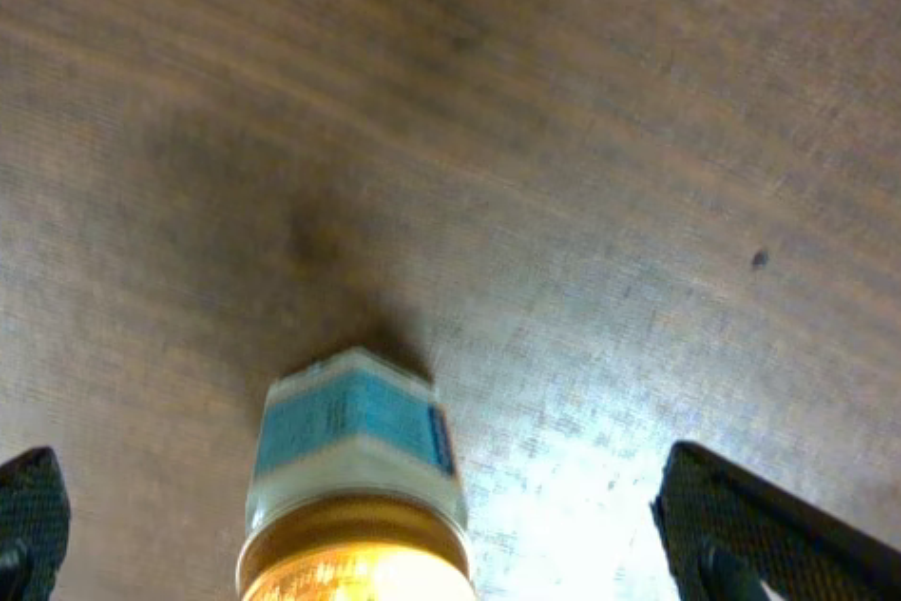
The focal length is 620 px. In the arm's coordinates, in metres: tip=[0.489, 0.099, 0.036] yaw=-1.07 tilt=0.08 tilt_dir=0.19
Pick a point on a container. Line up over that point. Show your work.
Container: pixel (356, 514)
Spot straight below the gripper: (362, 424)
Offset right in the image ≈ -0.001 m
Offset up in the image ≈ -0.005 m
Image right, in the arm's axes = (cos(yaw), sin(yaw)) = (cos(-1.07), sin(-1.07)) = (0.480, -0.877)
Image up, in the arm's axes = (-sin(yaw), cos(yaw)) = (0.877, 0.480)
Move = offset right × image right + offset up × image up = -0.001 × (0.480, -0.877) + (-0.005) × (0.877, 0.480) = (-0.005, -0.002) m
New position = tip + move = (0.489, 0.099) + (-0.005, -0.002) = (0.484, 0.097) m
Distance to move = √((-0.005)² + (-0.002)²) = 0.005 m
Lined up before the move (within 0.02 m)? 0.005 < 0.02, so yes
